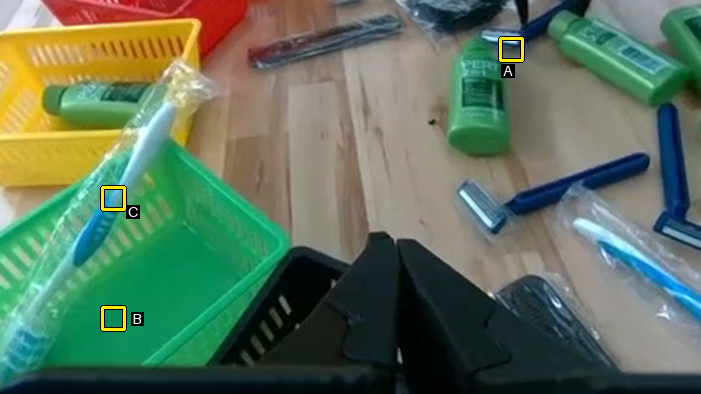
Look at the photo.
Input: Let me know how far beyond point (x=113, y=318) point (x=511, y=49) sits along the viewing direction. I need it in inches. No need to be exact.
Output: Point (x=511, y=49) is farther by 5 inches.
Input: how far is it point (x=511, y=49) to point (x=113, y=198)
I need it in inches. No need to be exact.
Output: About 12 inches apart.
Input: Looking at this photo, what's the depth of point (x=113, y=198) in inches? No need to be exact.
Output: The camera is 10 inches from point (x=113, y=198).
